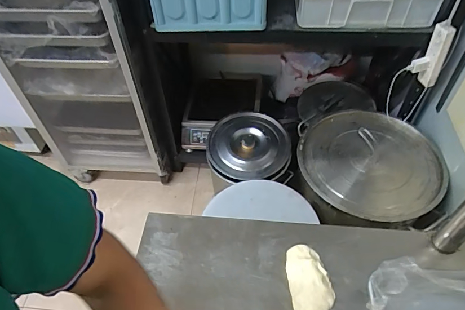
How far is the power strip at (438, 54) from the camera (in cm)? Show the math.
Edges: (447, 21), (422, 86)
Actual size ~ 21.2 cm
Size in the image = sqrt((447 - 422)**2 + (86 - 21)**2) = 70 px
Focal length ~ 350 px
Depth = focal length * actual size / size in the image = 350 * 21.2 / 70 = 106.0 cm
